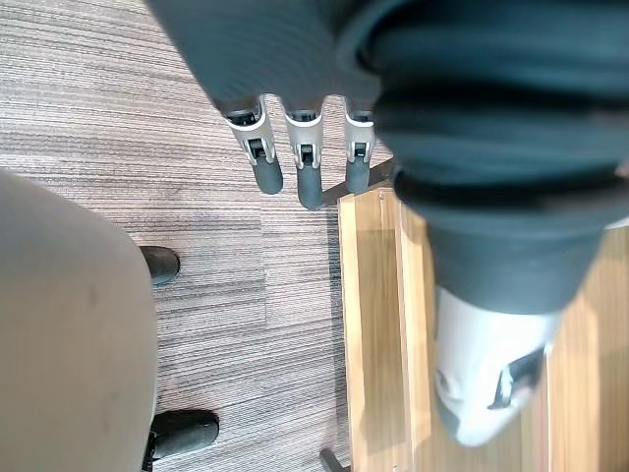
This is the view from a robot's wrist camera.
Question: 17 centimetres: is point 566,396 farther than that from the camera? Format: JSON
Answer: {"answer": true}

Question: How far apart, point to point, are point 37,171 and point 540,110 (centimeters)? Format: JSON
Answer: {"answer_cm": 60.5}

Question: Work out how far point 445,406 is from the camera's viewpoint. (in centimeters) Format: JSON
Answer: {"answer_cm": 8.5}

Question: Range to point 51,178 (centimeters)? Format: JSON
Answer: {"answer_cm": 44.1}

